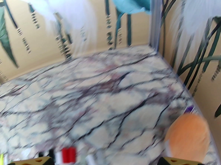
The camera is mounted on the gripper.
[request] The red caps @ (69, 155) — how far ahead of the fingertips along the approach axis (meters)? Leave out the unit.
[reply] 0.104
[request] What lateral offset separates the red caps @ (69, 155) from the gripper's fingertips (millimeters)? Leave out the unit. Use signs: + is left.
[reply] 89
